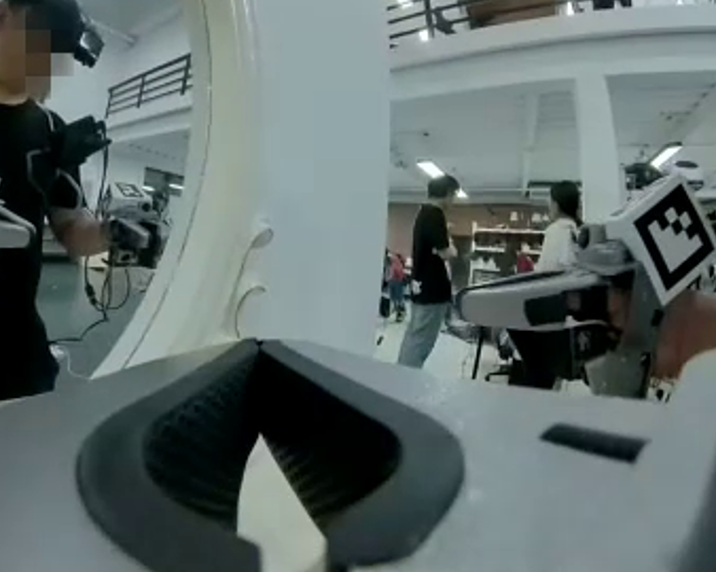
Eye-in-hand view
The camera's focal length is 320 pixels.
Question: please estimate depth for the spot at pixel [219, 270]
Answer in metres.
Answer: 0.276

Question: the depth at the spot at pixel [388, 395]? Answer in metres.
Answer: 0.084

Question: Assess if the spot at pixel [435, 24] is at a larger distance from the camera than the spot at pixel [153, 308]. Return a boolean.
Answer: True

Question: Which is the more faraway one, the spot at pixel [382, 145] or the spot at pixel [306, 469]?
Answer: spot at pixel [382, 145]

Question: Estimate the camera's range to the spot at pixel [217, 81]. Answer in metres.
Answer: 0.239

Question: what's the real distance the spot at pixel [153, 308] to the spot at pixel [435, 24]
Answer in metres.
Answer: 3.265

